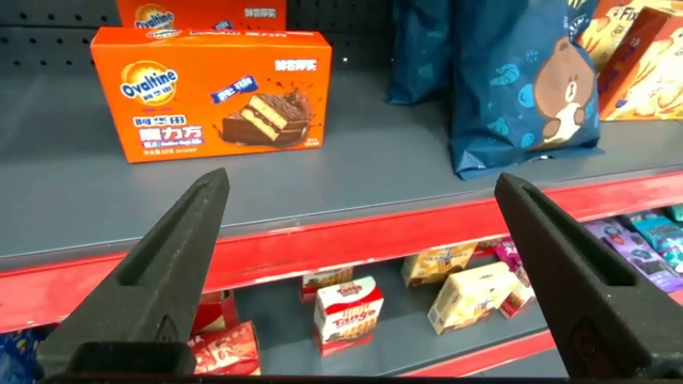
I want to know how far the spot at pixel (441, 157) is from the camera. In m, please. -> approximately 0.36 metres
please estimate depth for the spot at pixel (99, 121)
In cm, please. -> approximately 35 centimetres
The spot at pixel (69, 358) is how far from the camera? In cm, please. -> approximately 6 centimetres
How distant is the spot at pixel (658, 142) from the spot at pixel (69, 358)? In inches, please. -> approximately 23 inches
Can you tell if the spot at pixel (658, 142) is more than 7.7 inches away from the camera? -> yes
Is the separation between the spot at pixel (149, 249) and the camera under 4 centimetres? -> no
